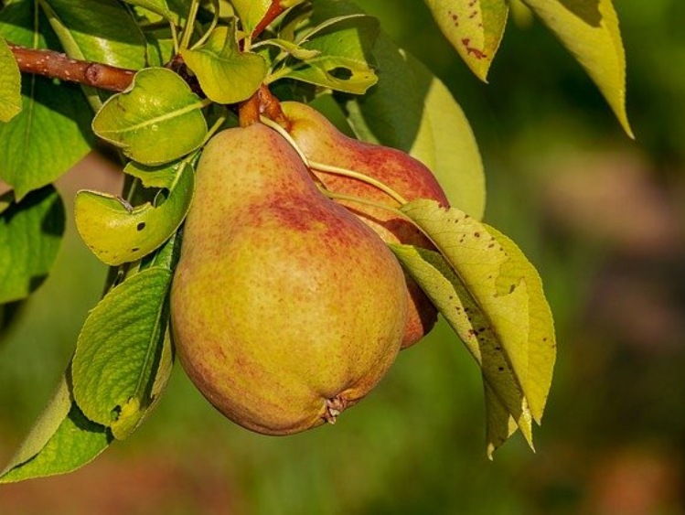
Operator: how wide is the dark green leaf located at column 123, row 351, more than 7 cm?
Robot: No.
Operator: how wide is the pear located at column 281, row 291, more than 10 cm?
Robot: No.
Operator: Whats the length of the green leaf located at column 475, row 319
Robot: 8.3 cm, roughly.
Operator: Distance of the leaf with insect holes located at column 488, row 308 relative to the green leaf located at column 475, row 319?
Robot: About 2.4 cm apart.
